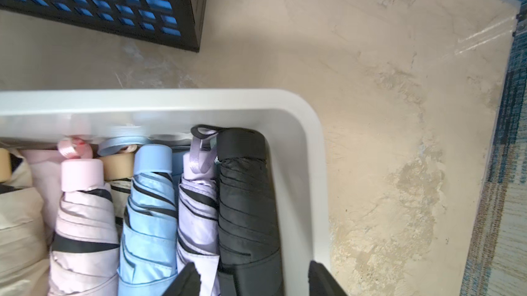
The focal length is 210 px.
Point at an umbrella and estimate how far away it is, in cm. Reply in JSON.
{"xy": [149, 238], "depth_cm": 16.7}
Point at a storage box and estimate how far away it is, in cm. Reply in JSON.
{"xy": [9, 118], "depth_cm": 11.1}
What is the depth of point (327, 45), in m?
0.290
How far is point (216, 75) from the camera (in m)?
0.267
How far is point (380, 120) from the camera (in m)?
0.303
